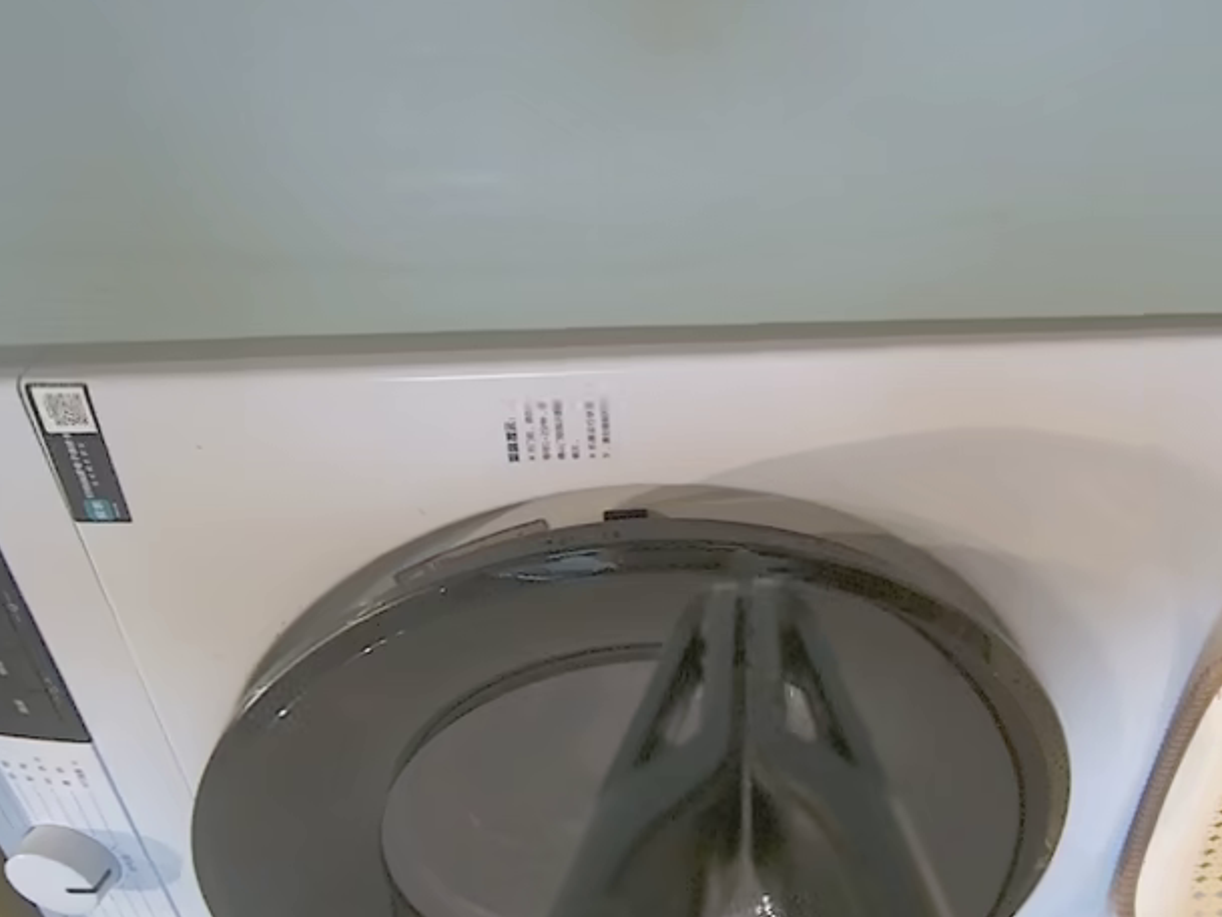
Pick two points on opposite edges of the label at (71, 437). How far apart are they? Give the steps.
True size ≈ 6.0 cm
Edges: (54, 386), (101, 522)
Size in the image = √((101 − 54)² + (522 − 386)²) = 144 px
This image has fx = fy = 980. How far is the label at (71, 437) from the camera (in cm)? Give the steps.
Distance from the camera = focal length × true size / size in the image = 980 × 6.0 / 144 = 40.8 cm
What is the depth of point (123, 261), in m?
0.353
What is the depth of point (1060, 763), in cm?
53.3
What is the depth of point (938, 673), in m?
0.481
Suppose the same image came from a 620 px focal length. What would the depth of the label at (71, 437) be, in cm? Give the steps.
Distance from the camera = focal length × true size / size in the image = 620 × 6.0 / 144 = 25.8 cm
